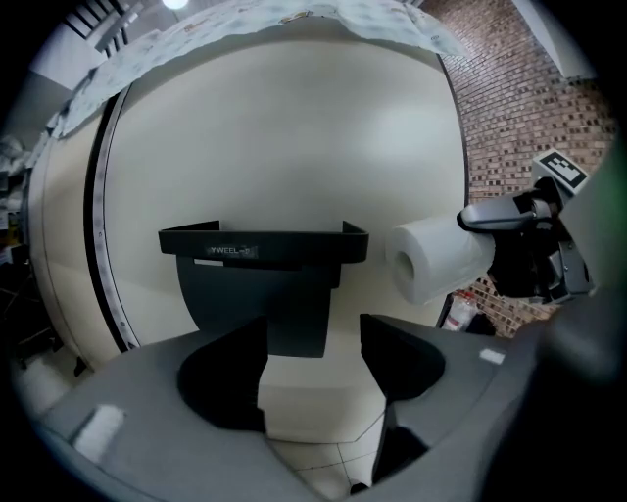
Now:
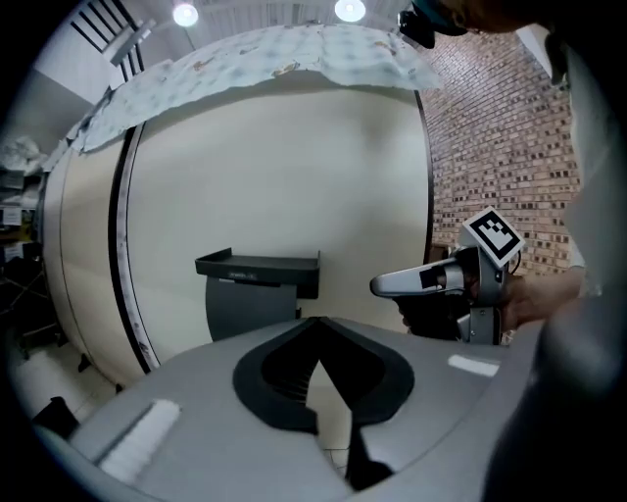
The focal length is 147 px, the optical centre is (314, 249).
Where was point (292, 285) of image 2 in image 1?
[320, 266]
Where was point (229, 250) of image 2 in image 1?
[216, 223]
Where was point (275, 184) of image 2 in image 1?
[282, 134]
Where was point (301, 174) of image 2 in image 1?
[317, 122]
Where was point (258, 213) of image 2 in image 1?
[257, 171]
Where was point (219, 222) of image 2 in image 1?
[206, 187]
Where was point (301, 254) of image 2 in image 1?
[317, 226]
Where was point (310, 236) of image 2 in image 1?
[329, 202]
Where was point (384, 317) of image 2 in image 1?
[414, 307]
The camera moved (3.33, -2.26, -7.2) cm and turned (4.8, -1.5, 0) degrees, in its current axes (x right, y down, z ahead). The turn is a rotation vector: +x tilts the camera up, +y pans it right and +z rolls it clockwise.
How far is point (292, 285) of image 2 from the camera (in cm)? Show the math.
Same point in image 1: (320, 266)
Lens distortion: small
With the camera's turn undone = (320, 266) rotated by (-4.8, 1.5, 0) degrees = (324, 279)
Disparity in x = 324 - 292 = 32 px
Pixels from centre = 324 - 314 = 10 px
Depth = (focal length · move right - pixels from centre · move ahead) / disparity = (147 · 3.33 - 10 · (-7.2)) / 32 = (489.51 - (-72)) / 32 = 561.51 / 32 = 17.5 cm
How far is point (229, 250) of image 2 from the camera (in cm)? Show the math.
Same point in image 1: (216, 223)
Lens distortion: too large to triangulate
Depth ≈ 26.6 cm
